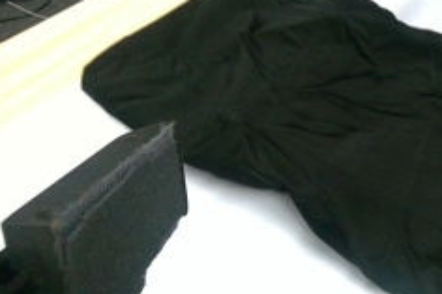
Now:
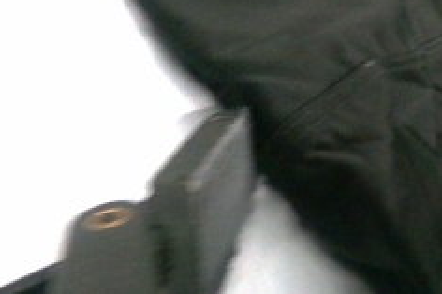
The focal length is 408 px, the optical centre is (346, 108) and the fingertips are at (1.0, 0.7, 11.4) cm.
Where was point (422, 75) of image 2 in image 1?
[271, 99]
